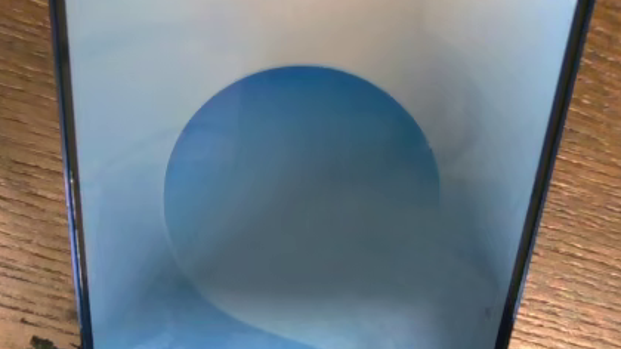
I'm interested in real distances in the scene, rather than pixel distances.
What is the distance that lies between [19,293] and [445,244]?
0.256 feet

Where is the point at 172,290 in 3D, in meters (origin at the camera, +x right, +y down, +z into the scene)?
(-0.022, 0.019, 0.075)

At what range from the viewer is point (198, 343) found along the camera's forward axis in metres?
0.077

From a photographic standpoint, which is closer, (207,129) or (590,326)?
(207,129)

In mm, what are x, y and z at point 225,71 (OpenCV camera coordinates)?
(-12, -14, 68)

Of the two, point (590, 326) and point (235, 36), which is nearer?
point (235, 36)

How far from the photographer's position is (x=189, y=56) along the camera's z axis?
68mm

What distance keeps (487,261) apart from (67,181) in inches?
2.85

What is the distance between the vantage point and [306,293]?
2.99 inches

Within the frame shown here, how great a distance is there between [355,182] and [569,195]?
0.041 meters

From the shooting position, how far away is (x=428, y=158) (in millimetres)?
73

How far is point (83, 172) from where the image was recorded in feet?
0.233

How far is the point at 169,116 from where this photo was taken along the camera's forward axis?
0.069 meters

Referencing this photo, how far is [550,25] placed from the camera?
0.071 meters

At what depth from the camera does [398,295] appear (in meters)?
0.077

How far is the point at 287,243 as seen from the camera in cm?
7.4

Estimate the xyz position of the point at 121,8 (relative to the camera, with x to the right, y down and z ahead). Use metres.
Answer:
(-0.026, -0.023, 0.066)

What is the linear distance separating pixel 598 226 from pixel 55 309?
0.102 metres

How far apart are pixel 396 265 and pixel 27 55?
0.068 meters

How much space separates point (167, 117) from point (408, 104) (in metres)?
0.035
